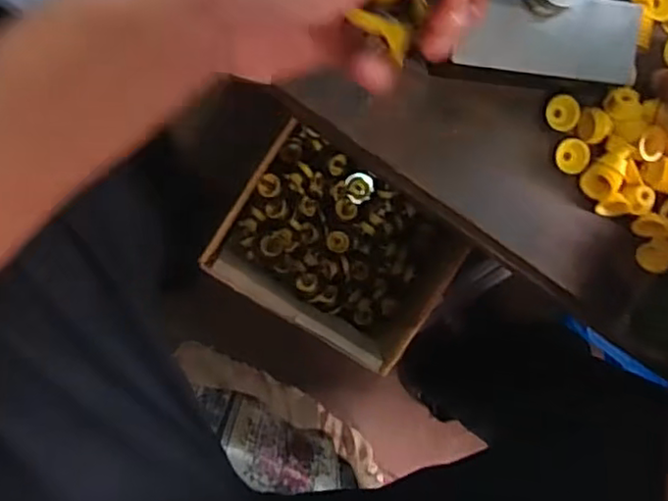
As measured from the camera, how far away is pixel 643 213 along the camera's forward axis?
18.37 inches

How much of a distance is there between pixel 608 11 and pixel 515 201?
136 mm

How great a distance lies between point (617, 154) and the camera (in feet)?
1.488

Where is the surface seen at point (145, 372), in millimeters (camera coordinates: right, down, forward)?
(-118, 76, 402)

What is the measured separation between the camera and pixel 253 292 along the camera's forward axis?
2.170 ft

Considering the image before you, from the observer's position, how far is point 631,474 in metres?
0.454

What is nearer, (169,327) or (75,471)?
(75,471)

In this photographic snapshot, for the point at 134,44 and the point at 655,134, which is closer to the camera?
the point at 134,44

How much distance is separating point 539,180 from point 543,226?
0.111 feet

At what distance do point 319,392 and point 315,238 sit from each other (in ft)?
0.908

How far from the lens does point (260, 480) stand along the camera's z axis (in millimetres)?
588

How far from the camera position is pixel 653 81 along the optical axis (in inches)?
17.68

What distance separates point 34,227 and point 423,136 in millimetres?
262

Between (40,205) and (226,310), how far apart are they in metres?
0.610

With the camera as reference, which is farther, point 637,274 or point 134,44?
point 637,274

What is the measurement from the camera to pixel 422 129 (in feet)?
1.452

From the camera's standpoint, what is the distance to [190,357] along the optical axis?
786 mm

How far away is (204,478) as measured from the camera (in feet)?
1.388

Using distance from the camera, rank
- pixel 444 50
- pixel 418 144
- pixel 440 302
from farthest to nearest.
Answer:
pixel 440 302 > pixel 418 144 > pixel 444 50

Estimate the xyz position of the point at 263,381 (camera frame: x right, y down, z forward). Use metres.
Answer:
(-0.087, 0.163, 0.794)

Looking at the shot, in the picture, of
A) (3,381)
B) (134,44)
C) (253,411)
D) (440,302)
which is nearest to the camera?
(134,44)

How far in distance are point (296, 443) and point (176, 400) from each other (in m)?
0.230

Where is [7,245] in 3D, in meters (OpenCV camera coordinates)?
(-0.143, -0.002, 0.282)
